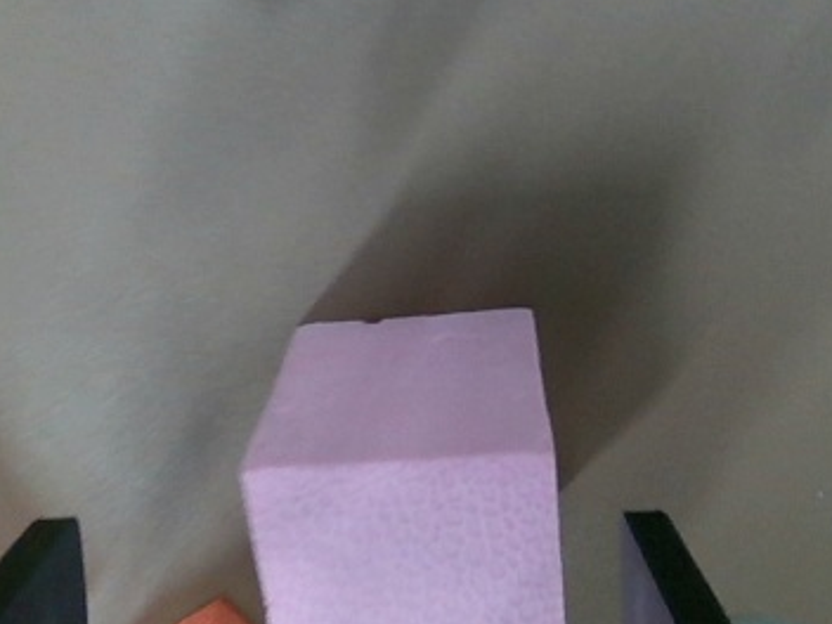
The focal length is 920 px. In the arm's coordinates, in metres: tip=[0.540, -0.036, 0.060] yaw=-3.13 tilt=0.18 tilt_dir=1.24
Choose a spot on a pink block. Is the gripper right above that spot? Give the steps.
Pink block: pixel (400, 459)
Going straight down, the gripper lands at: (361, 485)
Gap right in the image ≈ 0.008 m
Gap up in the image ≈ 0.005 m
Image right, in the arm's axes = (cos(yaw), sin(yaw)) = (cos(-3.13), sin(-3.13)) = (-1.000, -0.012)
Image up, in the arm's axes = (-sin(yaw), cos(yaw)) = (0.012, -1.000)
Move = gap right × image right + gap up × image up = 0.008 × (-1.000, -0.012) + 0.005 × (0.012, -1.000) = (-0.008, -0.005) m
Target = tip + move = (0.540, -0.036) + (-0.008, -0.005) = (0.532, -0.041) m
Distance to move = √((-0.008)² + (-0.005)²) = 0.009 m
Lined up (within 0.02 m)? 0.009 < 0.02, so yes
